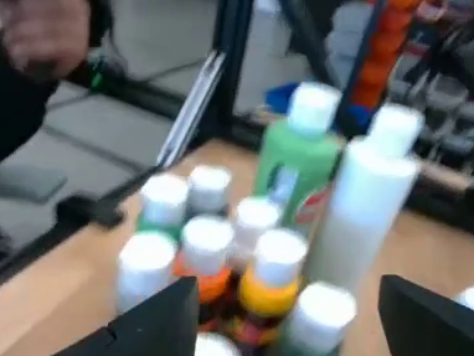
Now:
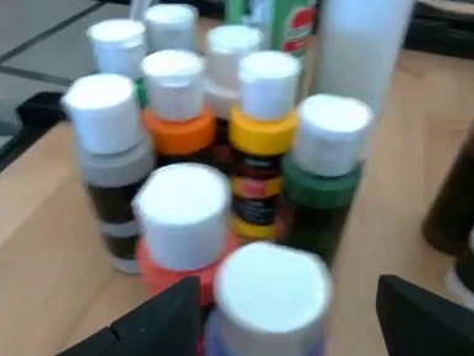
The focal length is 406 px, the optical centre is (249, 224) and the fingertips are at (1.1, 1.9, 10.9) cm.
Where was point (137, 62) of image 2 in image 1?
[177, 219]
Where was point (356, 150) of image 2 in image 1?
[338, 338]
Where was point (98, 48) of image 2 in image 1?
[148, 202]
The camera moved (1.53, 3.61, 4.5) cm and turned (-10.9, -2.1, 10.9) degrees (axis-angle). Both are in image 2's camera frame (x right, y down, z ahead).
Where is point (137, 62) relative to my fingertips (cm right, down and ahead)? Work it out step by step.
Match in image 1: (177, 219)
Lens distortion: small
With the camera's turn undone = (177, 219) rotated by (10.9, 2.1, -10.9) degrees = (184, 154)
Parallax in y = 154 - 62 = 92 px
Pixels from centre = 154 - 224 = -70 px
Depth = (focal length * move down - pixels from centre * move ahead) / parallax = (406 * 3.61 - (-70) * 4.5) / 92 = (1465.66 - (-315)) / 92 = 1780.66 / 92 = 19.4 cm
Right of the camera = (x - centre x) * depth / focal length = (137 - 249) * 19.4 / 406 = -5.4 cm
Down from the camera = (y - centre y) * depth / focal length = (62 - 224) * 19.4 / 406 = -7.7 cm
Offset = (right, down, depth) - fingertips = (-5.4, -7.7, 19.4) - (1.1, 1.9, 10.9) = (-6.5, -9.6, 8.5) cm
Between the fingers? no
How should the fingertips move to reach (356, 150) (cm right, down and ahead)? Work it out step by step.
Match in image 1: (338, 338)
Lens distortion: small
With the camera's turn undone = (338, 338) rotated by (10.9, 2.1, -10.9) degrees = (363, 239)
Parallax in y = 239 - 150 = 89 px
Pixels from centre = 239 - 224 = 15 px
Depth = (focal length * move down - pixels from centre * move ahead) / parallax = (406 * 3.61 - 15 * 4.5) / 89 = (1465.66 - 67.5) / 89 = 1398.16 / 89 = 15.7 cm
Right of the camera = (x - centre x) * depth / focal length = (356 - 249) * 15.7 / 406 = 4.1 cm
Down from the camera = (y - centre y) * depth / focal length = (150 - 224) * 15.7 / 406 = -2.9 cm
Offset = (right, down, depth) - fingertips = (4.1, -2.9, 15.7) - (1.1, 1.9, 10.9) = (3.0, -4.8, 4.8) cm
Between the fingers? no
